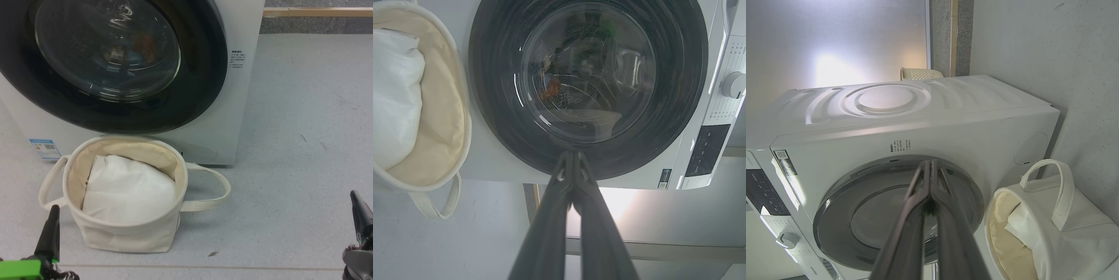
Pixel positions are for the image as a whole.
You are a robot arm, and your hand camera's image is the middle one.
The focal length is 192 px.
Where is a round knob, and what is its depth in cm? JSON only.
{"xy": [735, 84], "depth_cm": 35.6}
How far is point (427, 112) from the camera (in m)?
0.436
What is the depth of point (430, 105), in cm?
43.3
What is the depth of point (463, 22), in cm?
39.0
